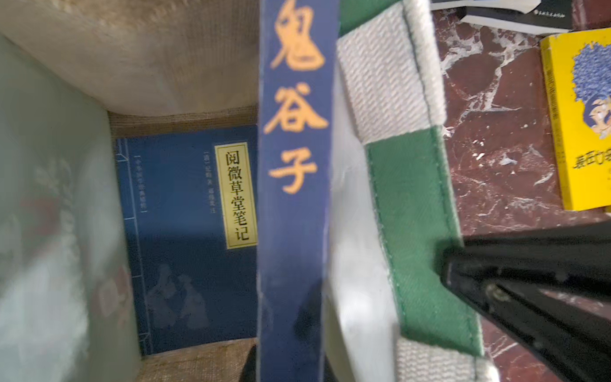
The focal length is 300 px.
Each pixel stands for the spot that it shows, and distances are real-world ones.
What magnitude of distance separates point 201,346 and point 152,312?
0.054m

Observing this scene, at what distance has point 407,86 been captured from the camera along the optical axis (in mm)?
99

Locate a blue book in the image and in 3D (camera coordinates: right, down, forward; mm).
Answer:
(184,244), at (-115, 47, 274)

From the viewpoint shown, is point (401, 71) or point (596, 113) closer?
point (401, 71)

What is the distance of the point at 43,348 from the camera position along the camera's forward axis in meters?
0.141

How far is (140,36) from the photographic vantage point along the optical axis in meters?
0.115

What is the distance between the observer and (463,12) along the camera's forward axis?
0.365 m

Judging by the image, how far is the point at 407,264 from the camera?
11.9cm

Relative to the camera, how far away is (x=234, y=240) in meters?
0.284

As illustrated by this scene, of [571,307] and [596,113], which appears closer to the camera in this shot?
[571,307]

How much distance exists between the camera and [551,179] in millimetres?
407

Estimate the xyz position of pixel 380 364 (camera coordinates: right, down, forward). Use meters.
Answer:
(0.032, 0.071, 0.132)

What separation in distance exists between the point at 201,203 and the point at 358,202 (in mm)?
196

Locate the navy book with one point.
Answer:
(295, 198)

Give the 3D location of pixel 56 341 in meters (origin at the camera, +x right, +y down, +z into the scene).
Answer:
(-0.134, 0.076, 0.151)

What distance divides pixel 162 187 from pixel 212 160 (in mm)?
52

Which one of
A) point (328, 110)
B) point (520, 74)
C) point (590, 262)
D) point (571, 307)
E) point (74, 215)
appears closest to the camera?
point (328, 110)

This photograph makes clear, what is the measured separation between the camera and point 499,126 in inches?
15.21

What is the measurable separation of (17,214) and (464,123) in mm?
416
